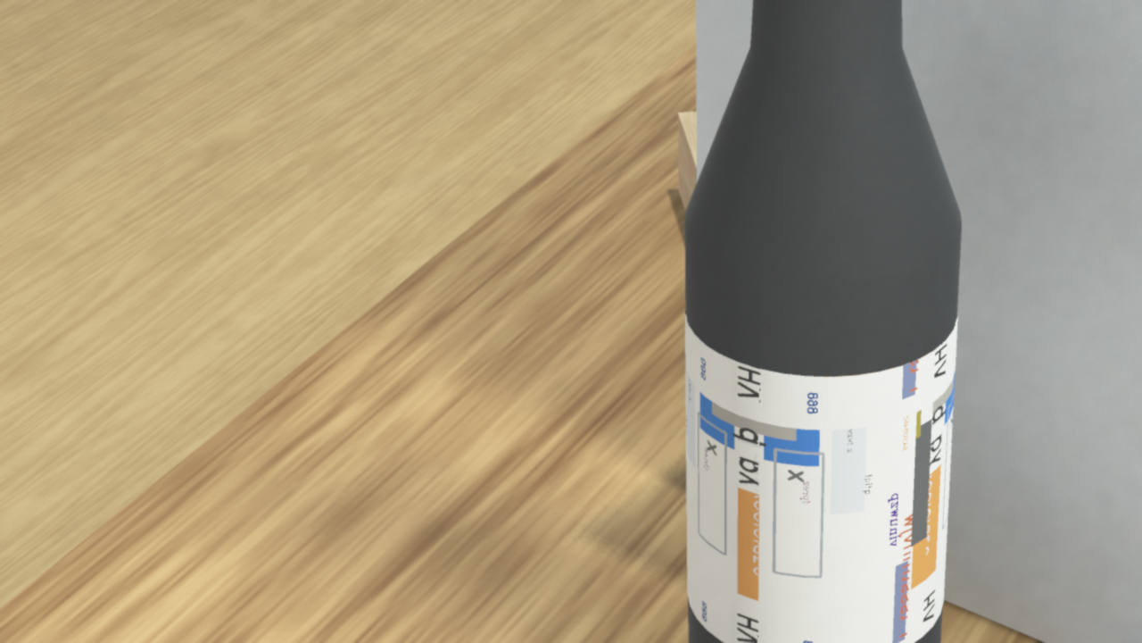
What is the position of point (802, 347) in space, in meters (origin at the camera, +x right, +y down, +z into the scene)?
(0.049, 0.006, 0.526)

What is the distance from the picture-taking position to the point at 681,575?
2.193 feet

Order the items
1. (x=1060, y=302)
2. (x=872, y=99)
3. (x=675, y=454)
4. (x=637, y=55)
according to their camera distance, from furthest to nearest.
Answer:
(x=637, y=55), (x=675, y=454), (x=1060, y=302), (x=872, y=99)

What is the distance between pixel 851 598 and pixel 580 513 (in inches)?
6.05

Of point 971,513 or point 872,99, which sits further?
point 971,513

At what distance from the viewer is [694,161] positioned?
0.829 m

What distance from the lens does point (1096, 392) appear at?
59.4 centimetres

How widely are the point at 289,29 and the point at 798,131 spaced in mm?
2185

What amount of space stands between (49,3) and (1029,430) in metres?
2.273

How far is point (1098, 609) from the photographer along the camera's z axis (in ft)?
2.031

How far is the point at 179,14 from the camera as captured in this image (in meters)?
2.704

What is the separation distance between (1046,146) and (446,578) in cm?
20.3

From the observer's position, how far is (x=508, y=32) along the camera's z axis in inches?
103.55

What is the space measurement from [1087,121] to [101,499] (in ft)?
4.483

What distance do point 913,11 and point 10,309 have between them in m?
1.622

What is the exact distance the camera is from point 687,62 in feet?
3.222

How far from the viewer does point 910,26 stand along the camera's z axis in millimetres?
589

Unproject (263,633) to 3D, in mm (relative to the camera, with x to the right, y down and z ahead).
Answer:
(-80, 81, 650)

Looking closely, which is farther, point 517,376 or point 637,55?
point 637,55

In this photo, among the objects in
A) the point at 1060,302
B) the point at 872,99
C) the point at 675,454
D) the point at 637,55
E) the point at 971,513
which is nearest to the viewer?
the point at 872,99

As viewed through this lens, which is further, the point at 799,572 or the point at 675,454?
the point at 675,454

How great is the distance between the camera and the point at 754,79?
1.708 feet

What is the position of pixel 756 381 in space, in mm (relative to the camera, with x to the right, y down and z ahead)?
(40, 13, 534)
